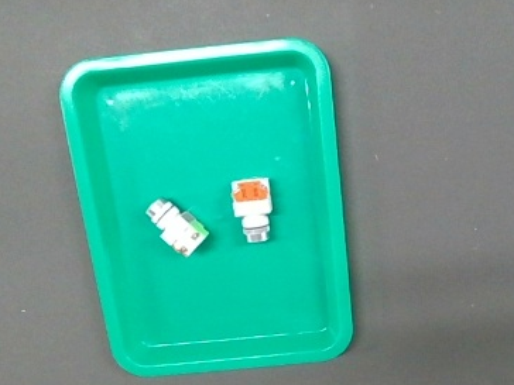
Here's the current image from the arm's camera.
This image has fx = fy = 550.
Prompt: For my lab report, what is the width of the green tray?
Response: roughly 10.4 inches

Prompt: What's the range from the camera to the green tray?
Response: roughly 22.1 inches

